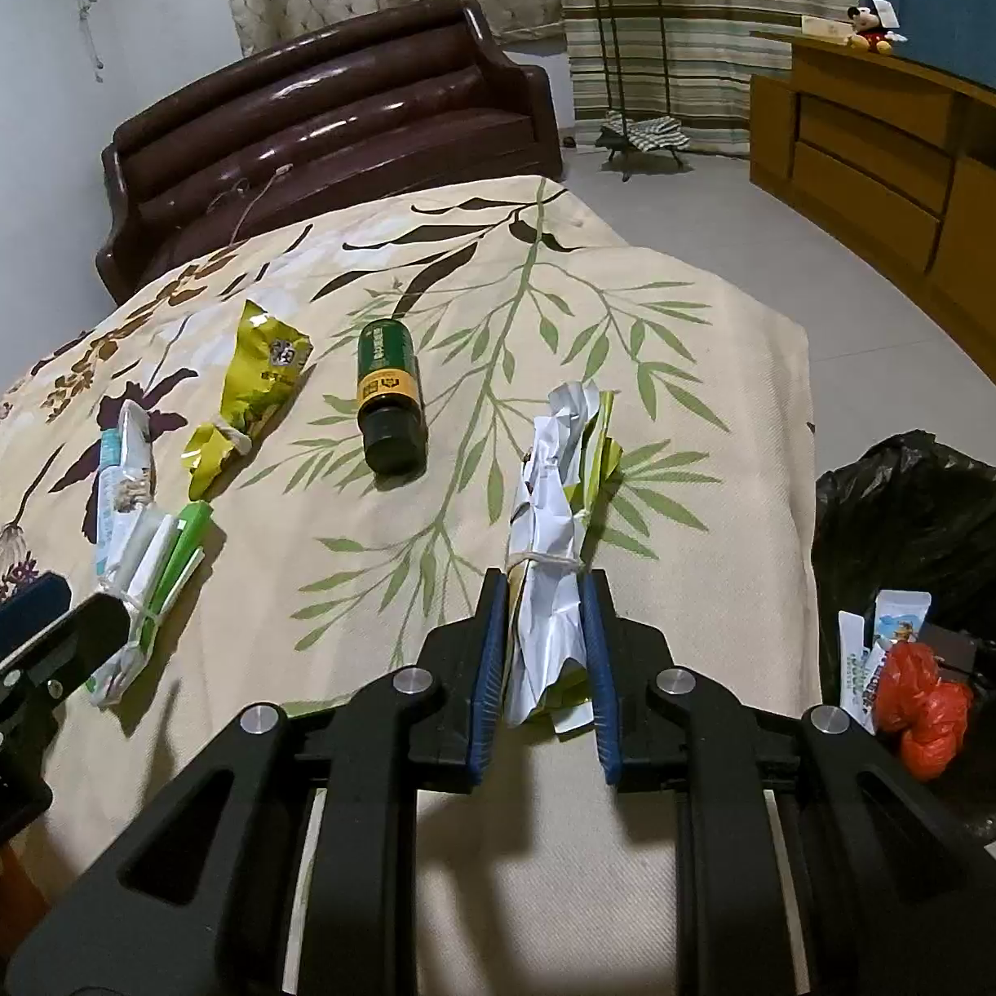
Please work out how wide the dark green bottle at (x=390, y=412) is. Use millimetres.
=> 23 millimetres.
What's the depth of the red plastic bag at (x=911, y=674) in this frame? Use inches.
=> 8.8 inches.
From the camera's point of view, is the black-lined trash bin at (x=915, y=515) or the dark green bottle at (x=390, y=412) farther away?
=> The black-lined trash bin.
